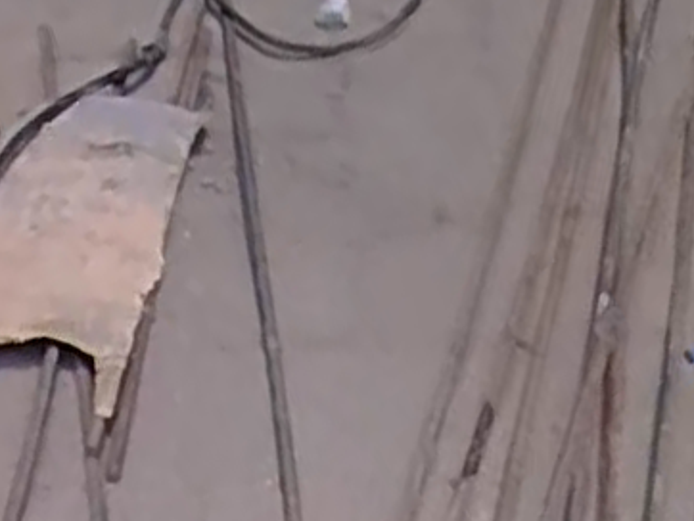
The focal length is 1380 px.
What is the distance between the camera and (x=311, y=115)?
0.960 metres

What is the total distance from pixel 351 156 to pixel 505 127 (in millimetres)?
106

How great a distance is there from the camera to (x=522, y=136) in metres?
0.940

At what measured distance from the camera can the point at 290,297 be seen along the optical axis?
0.810m

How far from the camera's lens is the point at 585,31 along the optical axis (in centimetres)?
103.8

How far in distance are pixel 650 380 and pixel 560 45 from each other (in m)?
0.343

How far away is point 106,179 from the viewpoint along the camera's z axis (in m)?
0.863

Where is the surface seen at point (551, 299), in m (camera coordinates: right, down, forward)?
(0.118, 0.023, 0.810)

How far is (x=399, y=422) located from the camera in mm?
732

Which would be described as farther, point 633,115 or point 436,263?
point 633,115

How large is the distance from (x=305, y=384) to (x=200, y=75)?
303mm

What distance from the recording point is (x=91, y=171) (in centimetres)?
86.7

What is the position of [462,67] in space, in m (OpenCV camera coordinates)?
(0.083, -0.138, 1.012)

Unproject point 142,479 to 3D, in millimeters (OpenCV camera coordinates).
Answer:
(-105, 113, 700)

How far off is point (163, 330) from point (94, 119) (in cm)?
20.1

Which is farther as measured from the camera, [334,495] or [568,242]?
[568,242]

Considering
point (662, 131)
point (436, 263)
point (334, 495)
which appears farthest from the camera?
point (662, 131)

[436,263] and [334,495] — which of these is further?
[436,263]

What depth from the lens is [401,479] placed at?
2.297ft

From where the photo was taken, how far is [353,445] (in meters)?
0.719

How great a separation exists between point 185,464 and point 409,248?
226 millimetres

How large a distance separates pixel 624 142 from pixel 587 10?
0.572 feet

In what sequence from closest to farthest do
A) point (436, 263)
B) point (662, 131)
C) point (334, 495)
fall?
1. point (334, 495)
2. point (436, 263)
3. point (662, 131)
